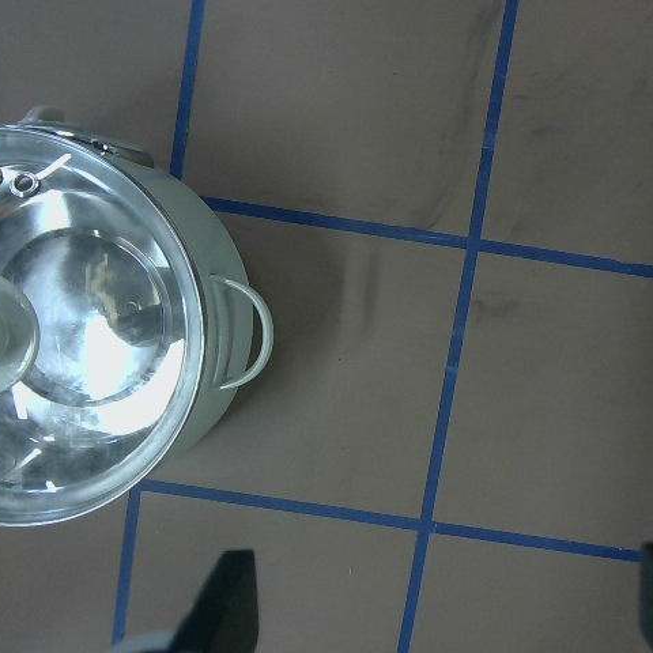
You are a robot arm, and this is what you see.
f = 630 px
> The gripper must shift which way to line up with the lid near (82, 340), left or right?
That's left.
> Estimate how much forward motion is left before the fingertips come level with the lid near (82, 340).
About 287 mm, forward only.
